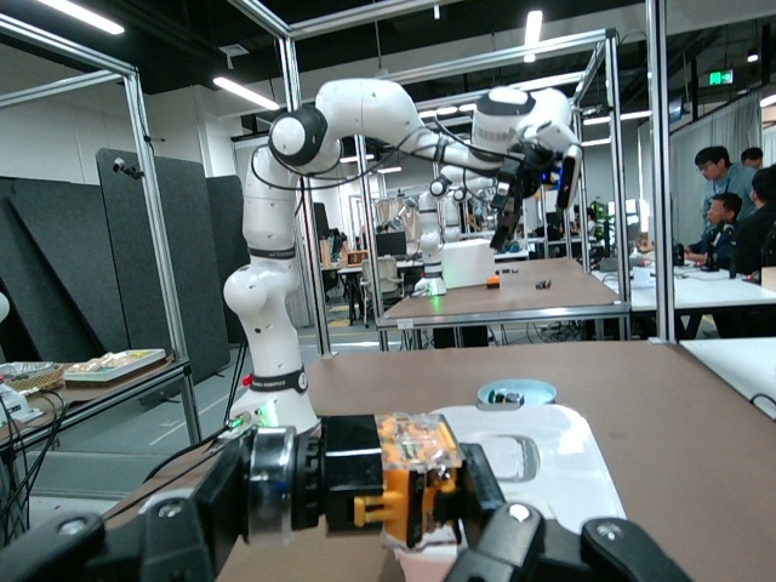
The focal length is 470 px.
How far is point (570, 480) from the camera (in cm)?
50.7
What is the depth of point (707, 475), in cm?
74.0
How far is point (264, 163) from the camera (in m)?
0.948
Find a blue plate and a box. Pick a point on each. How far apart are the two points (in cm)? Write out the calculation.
Blue plate: at (535, 391), depth ≈ 113.4 cm
Box: at (467, 260), depth ≈ 305.2 cm
Offset in the image plane ≈ 47.5 cm
Depth offset = 305.2 − 113.4 = 191.8 cm
Total distance = √(offset in the image plane² + depth offset²) = √(47.5² + 191.8²) = 197.6 cm
